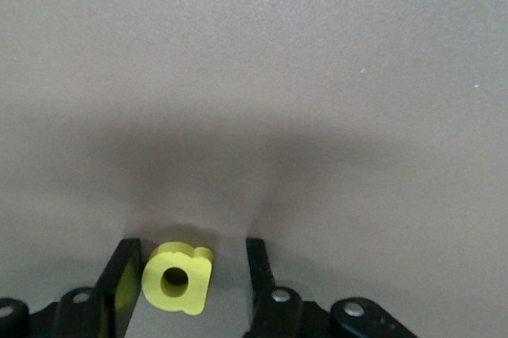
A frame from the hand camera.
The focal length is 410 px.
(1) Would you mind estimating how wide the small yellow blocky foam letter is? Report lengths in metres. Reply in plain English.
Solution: The small yellow blocky foam letter is approximately 0.024 metres in width.
